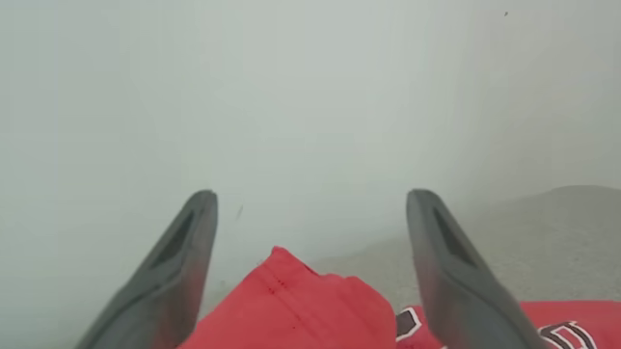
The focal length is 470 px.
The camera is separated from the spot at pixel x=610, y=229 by 19.9 in.
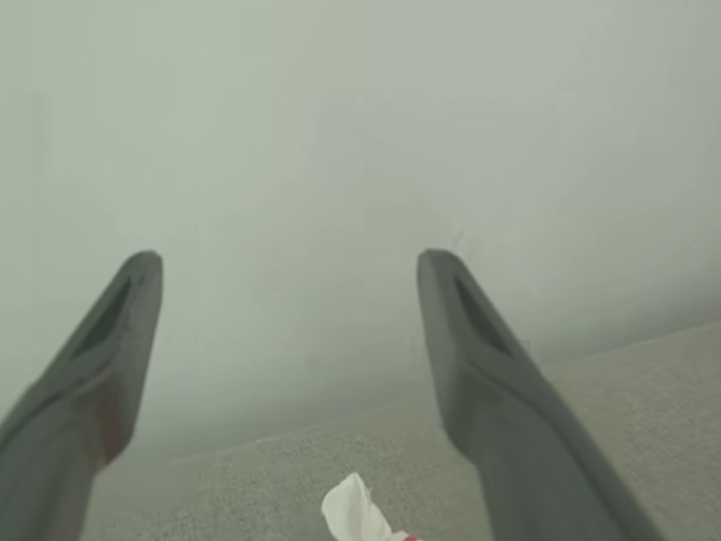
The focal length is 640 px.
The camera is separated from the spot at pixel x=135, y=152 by 13.6 in.
